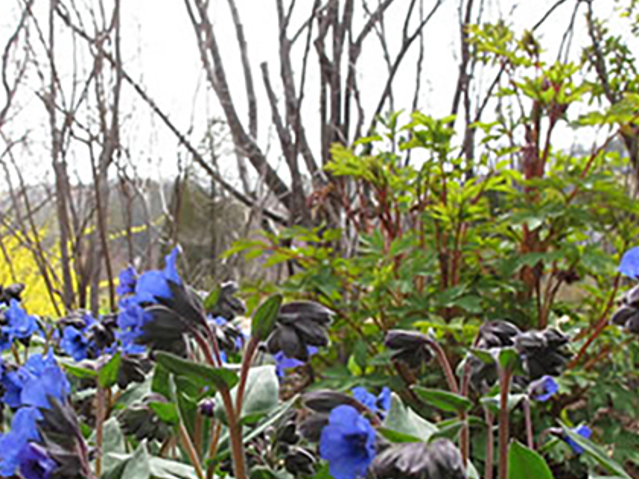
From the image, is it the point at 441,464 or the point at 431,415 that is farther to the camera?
the point at 431,415

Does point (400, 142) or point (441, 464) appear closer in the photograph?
point (441, 464)

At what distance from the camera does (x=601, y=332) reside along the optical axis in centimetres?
298

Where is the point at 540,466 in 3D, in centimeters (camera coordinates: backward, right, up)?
(-159, 35, -36)

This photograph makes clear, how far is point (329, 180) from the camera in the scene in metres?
4.05

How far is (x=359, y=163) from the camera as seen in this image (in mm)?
3208

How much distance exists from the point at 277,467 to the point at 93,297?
3.13 m

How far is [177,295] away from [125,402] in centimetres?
71

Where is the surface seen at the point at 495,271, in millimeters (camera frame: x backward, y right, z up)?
(-3288, 572, -108)

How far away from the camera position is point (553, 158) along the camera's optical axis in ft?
10.8

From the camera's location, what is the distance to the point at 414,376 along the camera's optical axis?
328 centimetres

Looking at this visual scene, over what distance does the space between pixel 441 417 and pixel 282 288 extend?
87 centimetres

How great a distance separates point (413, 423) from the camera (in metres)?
1.45

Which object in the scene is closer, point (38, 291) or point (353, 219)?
point (353, 219)

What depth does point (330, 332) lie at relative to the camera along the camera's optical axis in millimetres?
3333

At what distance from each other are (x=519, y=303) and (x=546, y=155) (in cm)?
48

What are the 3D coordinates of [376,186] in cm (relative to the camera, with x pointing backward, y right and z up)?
(-336, 19, 18)

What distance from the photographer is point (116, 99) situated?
13.7 ft

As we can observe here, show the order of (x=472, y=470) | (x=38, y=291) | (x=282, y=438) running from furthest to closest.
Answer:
(x=38, y=291), (x=282, y=438), (x=472, y=470)

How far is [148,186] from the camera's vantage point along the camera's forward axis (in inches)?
222

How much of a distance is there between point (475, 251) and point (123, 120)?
2.61 metres

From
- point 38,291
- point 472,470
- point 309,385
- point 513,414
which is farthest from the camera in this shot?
point 38,291

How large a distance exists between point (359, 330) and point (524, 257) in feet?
1.84
